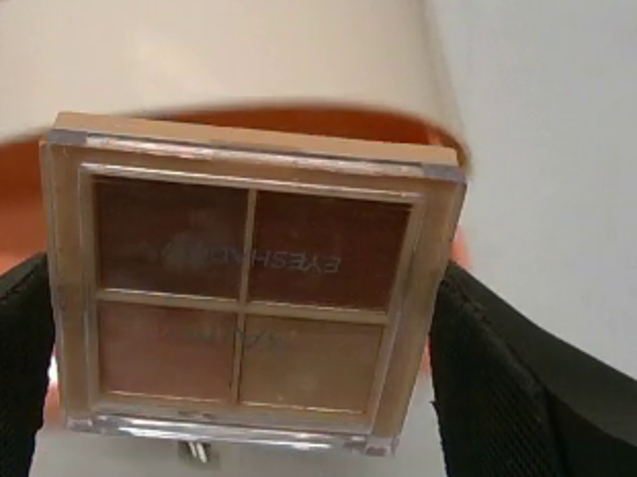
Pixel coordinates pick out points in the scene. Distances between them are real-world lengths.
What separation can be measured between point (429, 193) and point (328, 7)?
0.494 ft

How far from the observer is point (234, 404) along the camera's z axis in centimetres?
15.7

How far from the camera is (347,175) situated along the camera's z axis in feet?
0.411

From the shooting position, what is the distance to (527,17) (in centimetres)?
53.8

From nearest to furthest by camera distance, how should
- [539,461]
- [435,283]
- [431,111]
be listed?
[539,461], [435,283], [431,111]

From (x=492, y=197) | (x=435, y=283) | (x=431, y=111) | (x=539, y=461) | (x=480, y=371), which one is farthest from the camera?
(x=492, y=197)

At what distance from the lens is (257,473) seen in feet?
1.483

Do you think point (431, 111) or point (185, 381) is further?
point (431, 111)

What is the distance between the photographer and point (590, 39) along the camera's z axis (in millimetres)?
535

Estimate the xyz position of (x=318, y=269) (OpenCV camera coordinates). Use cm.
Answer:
(0.0, 0.5, 13.7)

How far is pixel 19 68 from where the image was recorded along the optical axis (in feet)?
0.799

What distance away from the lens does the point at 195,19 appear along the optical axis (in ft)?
0.806

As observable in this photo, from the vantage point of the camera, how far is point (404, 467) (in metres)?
0.457

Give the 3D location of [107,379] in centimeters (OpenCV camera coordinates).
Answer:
(-4.1, 2.7, 15.5)

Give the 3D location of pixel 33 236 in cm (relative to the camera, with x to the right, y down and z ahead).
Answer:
(-10.8, -0.1, 29.9)

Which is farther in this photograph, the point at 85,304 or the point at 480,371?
the point at 85,304

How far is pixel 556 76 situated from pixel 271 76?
1.099ft

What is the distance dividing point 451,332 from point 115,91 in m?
0.145

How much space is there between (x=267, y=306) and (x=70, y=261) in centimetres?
3.5

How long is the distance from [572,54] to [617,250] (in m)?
0.134

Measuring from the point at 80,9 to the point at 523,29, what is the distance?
365mm

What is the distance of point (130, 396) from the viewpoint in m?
0.157
